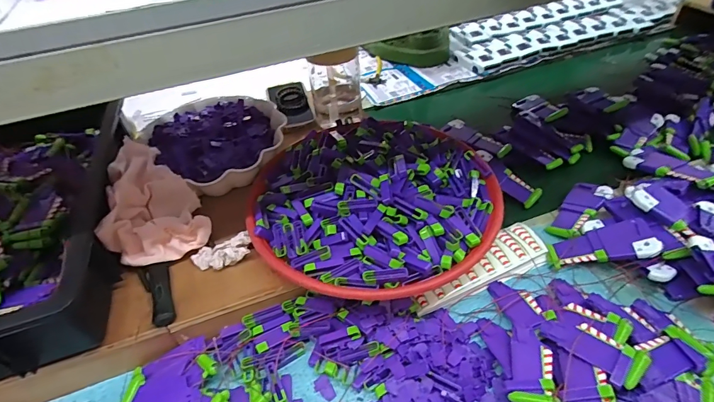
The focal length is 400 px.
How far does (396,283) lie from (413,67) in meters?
0.716

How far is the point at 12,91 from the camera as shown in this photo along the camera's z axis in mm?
253

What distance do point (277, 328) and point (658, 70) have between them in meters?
0.869

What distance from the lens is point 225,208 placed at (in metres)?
0.553

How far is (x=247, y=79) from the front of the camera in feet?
3.197

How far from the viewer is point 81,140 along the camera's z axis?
0.604 meters

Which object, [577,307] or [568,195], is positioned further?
[568,195]

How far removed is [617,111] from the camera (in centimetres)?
70.6

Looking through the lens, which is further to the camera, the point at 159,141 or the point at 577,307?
the point at 159,141

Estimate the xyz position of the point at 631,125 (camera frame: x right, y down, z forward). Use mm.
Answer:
(472, -129, 681)

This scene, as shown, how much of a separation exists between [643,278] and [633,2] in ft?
3.060

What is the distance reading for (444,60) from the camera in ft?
3.195

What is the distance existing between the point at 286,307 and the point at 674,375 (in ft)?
1.290

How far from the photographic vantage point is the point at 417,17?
0.424 m

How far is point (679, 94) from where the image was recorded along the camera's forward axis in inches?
30.17

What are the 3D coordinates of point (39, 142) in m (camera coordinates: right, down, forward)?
(-0.480, -0.088, 0.600)

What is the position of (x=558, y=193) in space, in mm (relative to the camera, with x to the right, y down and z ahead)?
(307, -12, 604)

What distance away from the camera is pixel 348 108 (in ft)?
2.148

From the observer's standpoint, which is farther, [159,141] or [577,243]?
[159,141]

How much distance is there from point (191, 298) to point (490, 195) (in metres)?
0.377

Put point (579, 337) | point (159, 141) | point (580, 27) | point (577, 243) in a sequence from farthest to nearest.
point (580, 27), point (159, 141), point (577, 243), point (579, 337)

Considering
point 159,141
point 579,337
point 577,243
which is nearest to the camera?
point 579,337

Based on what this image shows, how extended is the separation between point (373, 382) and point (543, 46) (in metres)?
0.862
